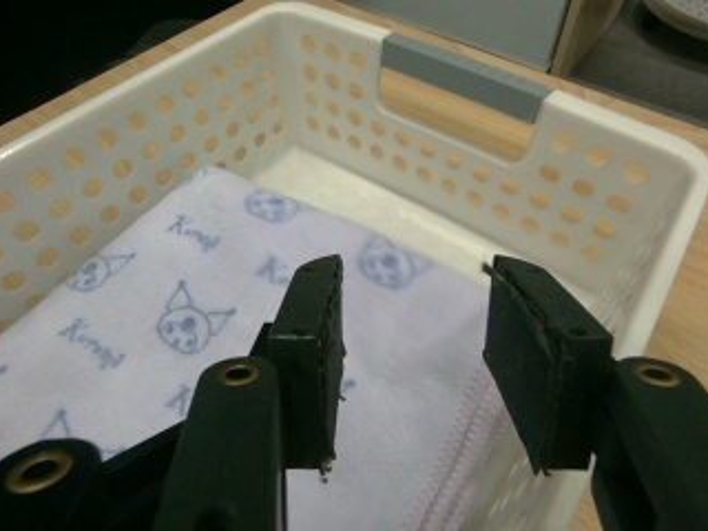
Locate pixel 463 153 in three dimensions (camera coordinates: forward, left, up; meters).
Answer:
(0.223, -0.052, 0.052)

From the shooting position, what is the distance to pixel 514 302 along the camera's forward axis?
0.09 meters

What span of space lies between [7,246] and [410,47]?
18.2 centimetres

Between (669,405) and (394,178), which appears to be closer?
(669,405)

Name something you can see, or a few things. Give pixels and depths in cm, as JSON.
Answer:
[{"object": "cloth", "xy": [182, 288], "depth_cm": 18.9}, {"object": "grey handle strip", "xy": [467, 69], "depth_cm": 19.8}]

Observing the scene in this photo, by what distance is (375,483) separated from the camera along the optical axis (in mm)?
149

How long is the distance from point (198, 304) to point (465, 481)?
0.11 meters

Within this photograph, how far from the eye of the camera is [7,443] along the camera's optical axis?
0.16m

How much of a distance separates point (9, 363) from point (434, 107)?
26.6cm

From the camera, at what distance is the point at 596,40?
1456 mm

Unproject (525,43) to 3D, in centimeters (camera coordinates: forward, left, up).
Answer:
(124.1, -45.3, 58.6)

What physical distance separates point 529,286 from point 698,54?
1770 mm

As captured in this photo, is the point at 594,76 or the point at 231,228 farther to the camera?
the point at 594,76

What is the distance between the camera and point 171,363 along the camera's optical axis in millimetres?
176

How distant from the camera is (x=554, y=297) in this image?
8.3 cm

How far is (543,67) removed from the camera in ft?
4.14

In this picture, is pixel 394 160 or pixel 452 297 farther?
pixel 394 160

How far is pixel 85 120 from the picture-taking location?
19.0 cm
